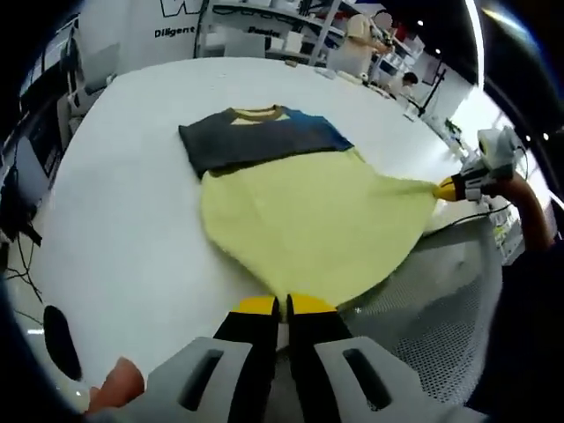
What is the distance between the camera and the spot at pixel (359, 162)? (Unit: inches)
15.1
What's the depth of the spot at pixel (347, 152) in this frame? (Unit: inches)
15.5
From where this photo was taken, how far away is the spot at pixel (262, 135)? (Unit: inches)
13.2
